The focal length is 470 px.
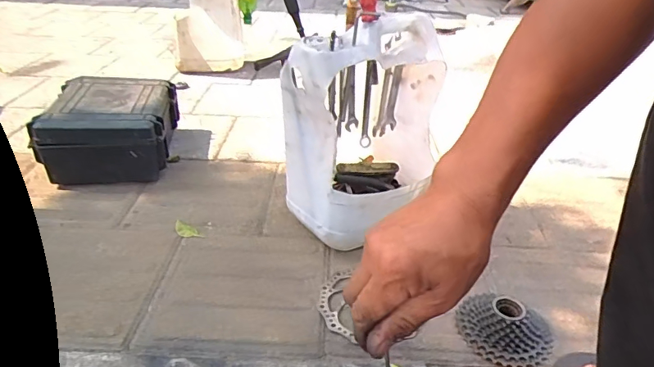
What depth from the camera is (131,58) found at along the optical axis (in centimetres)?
147.5

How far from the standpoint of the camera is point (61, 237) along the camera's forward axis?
29.84 inches

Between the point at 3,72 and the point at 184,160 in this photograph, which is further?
the point at 3,72

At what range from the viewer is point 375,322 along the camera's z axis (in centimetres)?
35.6

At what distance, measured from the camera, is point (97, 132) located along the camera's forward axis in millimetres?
814

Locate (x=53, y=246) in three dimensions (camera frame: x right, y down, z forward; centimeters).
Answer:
(-42.8, 9.8, 73.8)

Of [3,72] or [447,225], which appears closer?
[447,225]

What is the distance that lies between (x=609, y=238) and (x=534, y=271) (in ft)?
0.602

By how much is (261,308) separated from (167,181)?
0.380 meters

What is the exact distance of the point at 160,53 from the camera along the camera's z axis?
1555 mm

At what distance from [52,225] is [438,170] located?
679mm

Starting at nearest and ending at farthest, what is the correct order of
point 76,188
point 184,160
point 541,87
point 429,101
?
point 541,87 → point 429,101 → point 76,188 → point 184,160

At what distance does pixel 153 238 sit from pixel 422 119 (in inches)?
19.00

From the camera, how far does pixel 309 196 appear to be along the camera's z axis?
741mm

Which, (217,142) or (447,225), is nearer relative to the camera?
(447,225)

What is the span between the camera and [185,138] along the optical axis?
1048 millimetres

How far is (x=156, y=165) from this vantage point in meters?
0.875

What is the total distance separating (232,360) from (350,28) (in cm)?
48.6

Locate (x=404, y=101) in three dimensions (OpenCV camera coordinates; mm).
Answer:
(130, -137, 794)

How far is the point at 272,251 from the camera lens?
76.0 cm

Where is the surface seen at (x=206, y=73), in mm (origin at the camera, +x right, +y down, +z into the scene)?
(-359, -328, 1401)

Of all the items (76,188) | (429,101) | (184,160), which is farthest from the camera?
(184,160)

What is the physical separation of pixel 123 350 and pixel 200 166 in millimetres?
447
